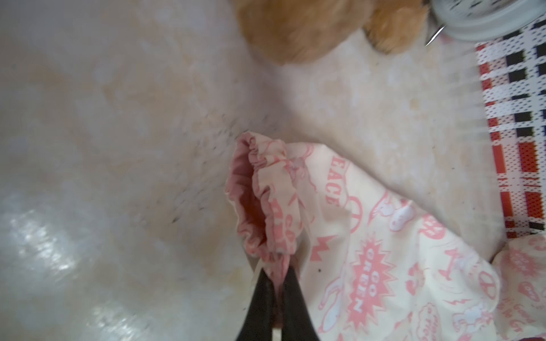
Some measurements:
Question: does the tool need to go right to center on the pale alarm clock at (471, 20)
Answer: Yes

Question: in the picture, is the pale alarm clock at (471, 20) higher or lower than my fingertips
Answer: Higher.

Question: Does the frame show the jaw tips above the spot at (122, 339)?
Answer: Yes.

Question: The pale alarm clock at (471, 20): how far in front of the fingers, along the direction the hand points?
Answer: About 190 millimetres.

